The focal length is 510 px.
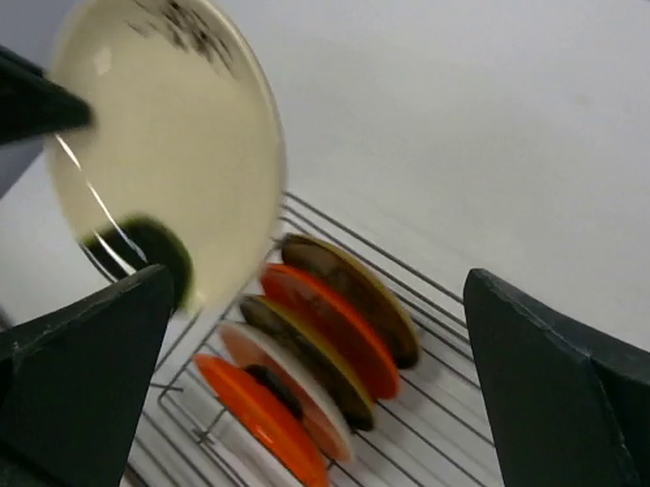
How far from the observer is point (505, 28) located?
22.25 inches

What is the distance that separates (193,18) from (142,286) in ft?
0.40

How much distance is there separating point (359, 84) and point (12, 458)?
0.57 metres

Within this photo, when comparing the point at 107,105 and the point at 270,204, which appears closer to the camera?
the point at 270,204

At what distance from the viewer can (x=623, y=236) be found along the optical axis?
17.81 inches

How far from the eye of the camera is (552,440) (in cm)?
9.0

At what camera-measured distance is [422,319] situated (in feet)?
1.57

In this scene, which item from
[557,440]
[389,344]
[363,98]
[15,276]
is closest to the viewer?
[557,440]

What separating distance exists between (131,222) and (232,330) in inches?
6.11

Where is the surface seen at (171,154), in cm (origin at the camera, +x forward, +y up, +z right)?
(24.1, 4.2, -7.2)

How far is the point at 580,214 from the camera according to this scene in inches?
18.50

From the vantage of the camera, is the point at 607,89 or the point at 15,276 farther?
the point at 15,276

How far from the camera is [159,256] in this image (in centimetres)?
25.0

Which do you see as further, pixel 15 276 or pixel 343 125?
pixel 15 276

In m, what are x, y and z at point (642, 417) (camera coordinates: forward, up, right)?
(0.063, -0.022, 0.039)

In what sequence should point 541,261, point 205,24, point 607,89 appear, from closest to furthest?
point 205,24 → point 541,261 → point 607,89

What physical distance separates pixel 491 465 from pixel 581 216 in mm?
235

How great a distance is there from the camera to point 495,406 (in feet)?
0.40

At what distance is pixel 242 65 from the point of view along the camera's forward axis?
196 millimetres

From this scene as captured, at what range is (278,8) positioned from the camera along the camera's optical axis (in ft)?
2.23

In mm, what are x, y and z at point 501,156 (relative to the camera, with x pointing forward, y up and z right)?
(512, 89, 180)

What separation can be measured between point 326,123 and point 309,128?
21 mm

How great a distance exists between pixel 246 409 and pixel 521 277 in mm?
270
